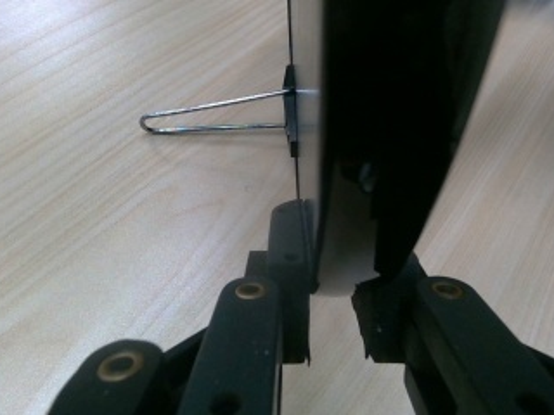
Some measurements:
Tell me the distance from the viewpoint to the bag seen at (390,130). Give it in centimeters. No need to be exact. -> 4 cm
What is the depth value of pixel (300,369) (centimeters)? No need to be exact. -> 15 cm
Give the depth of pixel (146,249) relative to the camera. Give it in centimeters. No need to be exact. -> 16 cm
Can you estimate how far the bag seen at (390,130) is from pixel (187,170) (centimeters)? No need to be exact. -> 14 cm
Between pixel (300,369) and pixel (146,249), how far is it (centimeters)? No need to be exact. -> 8 cm
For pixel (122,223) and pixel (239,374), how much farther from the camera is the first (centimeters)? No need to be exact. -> 11 cm
